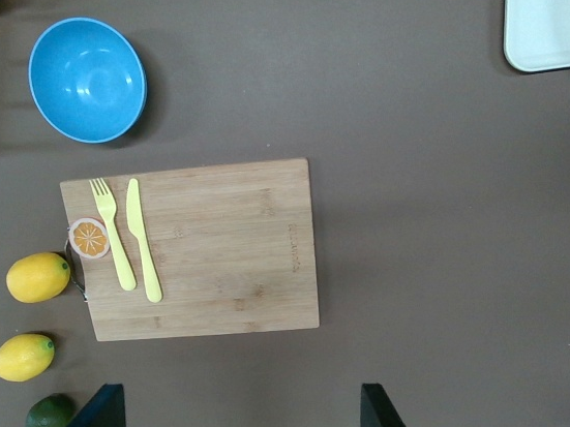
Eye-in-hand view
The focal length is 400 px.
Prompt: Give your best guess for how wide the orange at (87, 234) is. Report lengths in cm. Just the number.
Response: 5

